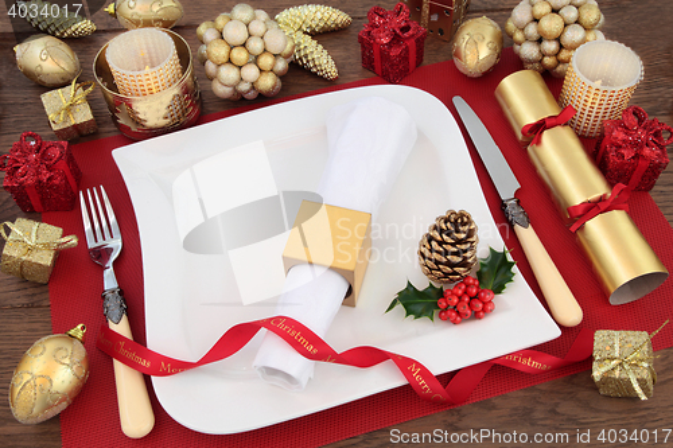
Edge to edge, how wide is the white square plate at (396, 238)? Use cm.
26.5
How wide does the hand have to open to take the white rolled napkin at (342, 186)? Use cm.
4.5
the gold christmas cracker at (582, 186) how wide
Use cm.
3.9
How long is the white rolled napkin at (342, 186)? Use cm.
22.8
Now find how far the white rolled napkin at (342, 186) is from the white square plate at (396, 238). Use cm.
6.0
